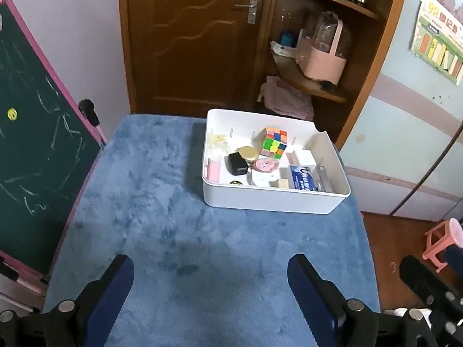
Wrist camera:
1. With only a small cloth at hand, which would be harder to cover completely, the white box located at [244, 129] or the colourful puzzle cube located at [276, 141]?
The white box
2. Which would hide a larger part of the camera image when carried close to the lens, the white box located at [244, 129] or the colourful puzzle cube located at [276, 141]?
The white box
